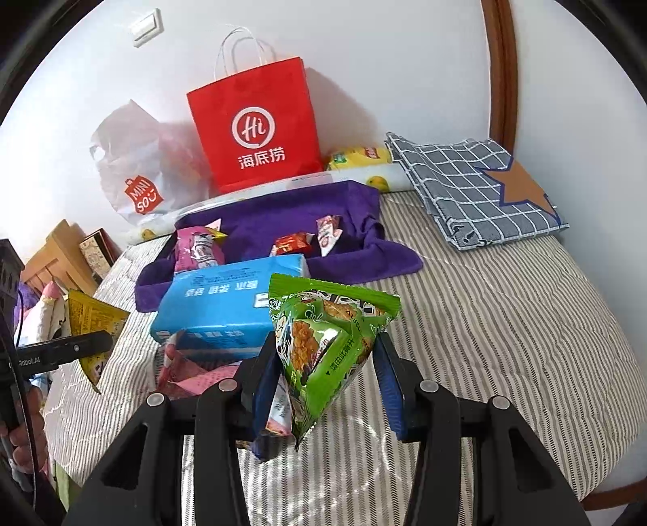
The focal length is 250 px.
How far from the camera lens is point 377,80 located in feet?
1.336

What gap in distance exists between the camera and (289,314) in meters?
0.108

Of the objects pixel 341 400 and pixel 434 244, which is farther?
pixel 434 244

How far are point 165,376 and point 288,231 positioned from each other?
269 mm

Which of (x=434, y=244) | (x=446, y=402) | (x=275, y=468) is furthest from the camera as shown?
(x=434, y=244)

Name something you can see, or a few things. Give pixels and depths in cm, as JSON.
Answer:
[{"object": "folded grey checked cloth", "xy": [477, 190], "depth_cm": 34.4}, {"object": "green triangular snack pack", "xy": [324, 344], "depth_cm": 9.0}]

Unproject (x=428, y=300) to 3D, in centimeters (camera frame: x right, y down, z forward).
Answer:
(10.3, 2.5, 24.3)

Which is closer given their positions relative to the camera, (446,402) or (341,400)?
(446,402)

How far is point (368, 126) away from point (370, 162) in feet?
0.374

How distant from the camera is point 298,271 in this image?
22.1 centimetres

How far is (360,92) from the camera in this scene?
43.1cm

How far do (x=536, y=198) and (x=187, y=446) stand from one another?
584mm

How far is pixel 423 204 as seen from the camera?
390mm

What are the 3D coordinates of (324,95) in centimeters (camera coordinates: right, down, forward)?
(-1.1, -38.6, 43.3)

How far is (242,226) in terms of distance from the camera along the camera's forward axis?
410 millimetres

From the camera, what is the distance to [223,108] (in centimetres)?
35.3

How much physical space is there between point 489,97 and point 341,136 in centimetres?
40.4

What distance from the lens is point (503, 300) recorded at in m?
0.224
